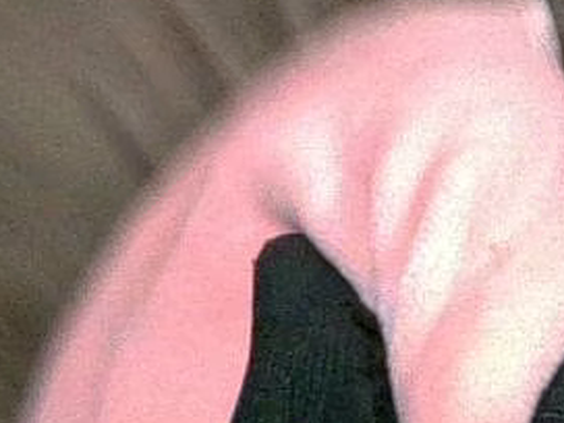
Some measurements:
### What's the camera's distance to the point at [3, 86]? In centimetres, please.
37.0 centimetres

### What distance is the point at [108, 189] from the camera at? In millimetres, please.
405 millimetres

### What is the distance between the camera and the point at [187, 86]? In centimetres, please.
40.8 centimetres

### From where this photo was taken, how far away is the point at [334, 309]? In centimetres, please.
7.2 centimetres

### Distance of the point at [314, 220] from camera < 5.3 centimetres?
nope

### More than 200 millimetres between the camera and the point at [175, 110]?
yep

